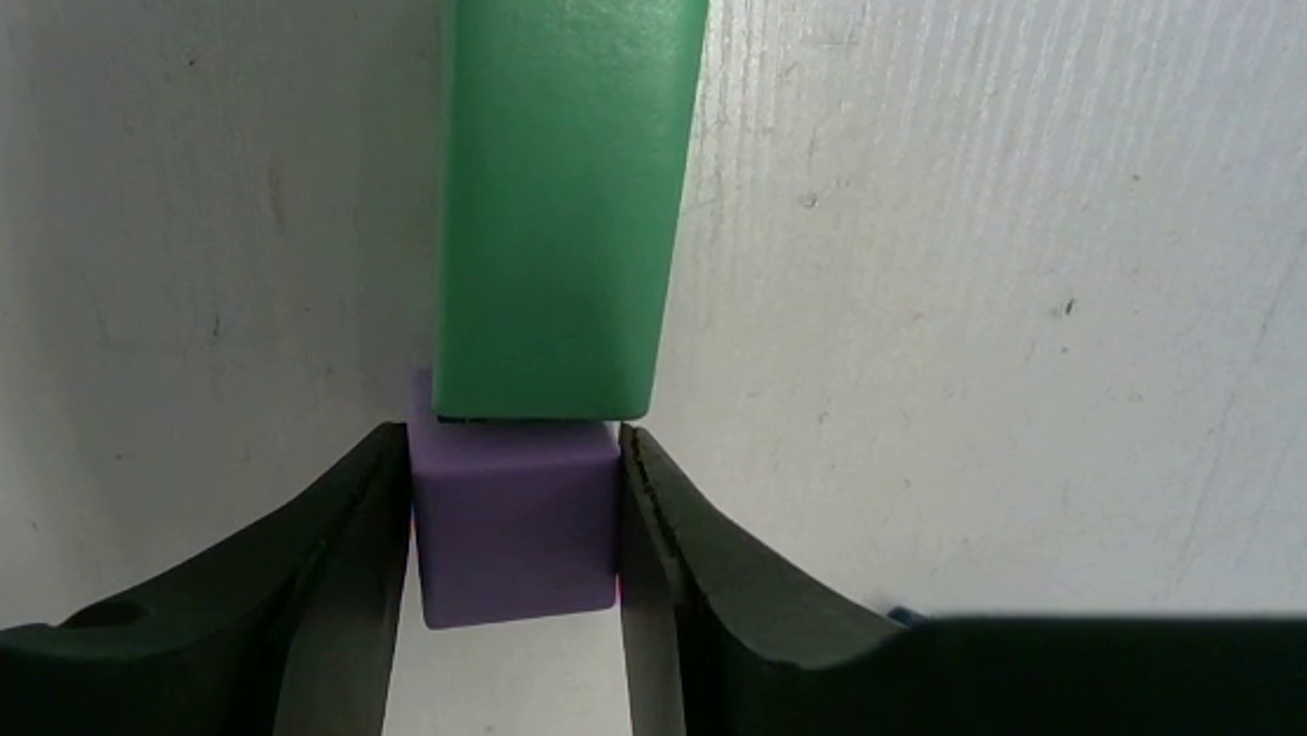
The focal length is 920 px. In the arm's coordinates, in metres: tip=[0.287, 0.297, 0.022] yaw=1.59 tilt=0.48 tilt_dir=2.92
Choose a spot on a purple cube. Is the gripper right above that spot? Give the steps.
Purple cube: at (515, 497)
Spot straight below the gripper: (516, 447)
Offset right in the picture ≈ -0.002 m
Offset up in the picture ≈ 0.006 m, after correcting for the viewing angle (in raw pixels, the point is below the landing spot)
Picture right, in the arm's axes = (cos(yaw), sin(yaw)) = (cos(1.59), sin(1.59)) = (-0.019, 1.000)
Picture up, in the arm's axes = (-sin(yaw), cos(yaw)) = (-1.000, -0.019)
Move = offset right * picture right + offset up * picture up = -0.002 * (-0.019, 1.000) + 0.006 * (-1.000, -0.019) = (-0.006, -0.002) m
Target = tip + move = (0.287, 0.297) + (-0.006, -0.002) = (0.281, 0.295) m
Length of the move = sqrt((-0.006)^2 + (-0.002)^2) = 0.006 m
Lined up (within 0.02 m)? 0.006 < 0.02, so yes
